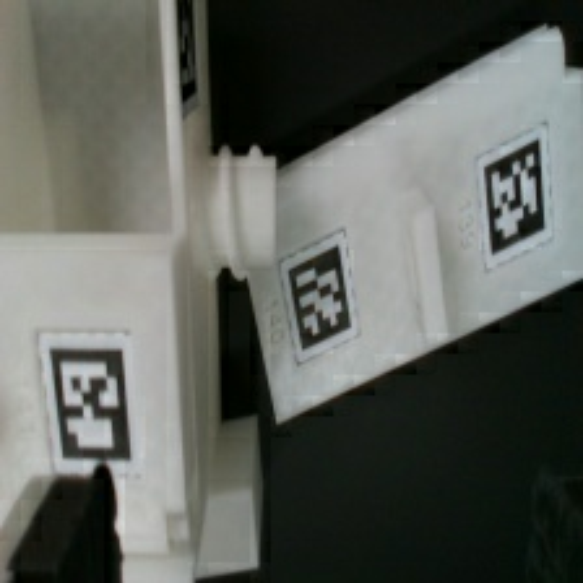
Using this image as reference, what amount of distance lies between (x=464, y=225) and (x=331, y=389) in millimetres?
61

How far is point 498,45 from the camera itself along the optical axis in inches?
6.01

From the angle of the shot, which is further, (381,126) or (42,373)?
(381,126)

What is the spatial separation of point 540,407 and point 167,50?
0.567 ft

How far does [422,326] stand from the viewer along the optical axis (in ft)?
0.470

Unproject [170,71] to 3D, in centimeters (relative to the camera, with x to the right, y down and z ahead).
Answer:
(-3.3, -3.2, 11.0)

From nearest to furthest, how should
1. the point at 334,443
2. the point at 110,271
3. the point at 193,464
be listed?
the point at 110,271
the point at 193,464
the point at 334,443

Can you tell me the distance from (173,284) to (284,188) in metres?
0.054

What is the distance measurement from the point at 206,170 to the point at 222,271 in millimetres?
49

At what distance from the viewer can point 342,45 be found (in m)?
0.152

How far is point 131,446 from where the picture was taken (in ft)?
0.389

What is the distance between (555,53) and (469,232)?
0.044 meters

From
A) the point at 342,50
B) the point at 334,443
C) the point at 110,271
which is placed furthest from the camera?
the point at 334,443

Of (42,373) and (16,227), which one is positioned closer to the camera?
(42,373)

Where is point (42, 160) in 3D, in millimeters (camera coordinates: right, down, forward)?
(-94, -27, 154)

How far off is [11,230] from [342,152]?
0.367 feet

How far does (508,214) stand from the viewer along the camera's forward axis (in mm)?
153

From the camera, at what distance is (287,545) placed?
19.5 centimetres

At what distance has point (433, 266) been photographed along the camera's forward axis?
13.7cm

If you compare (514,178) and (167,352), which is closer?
(167,352)

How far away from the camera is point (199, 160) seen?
126mm

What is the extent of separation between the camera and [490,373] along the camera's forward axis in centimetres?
17.9

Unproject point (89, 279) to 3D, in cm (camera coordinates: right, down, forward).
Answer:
(-5.4, -0.1, 10.9)
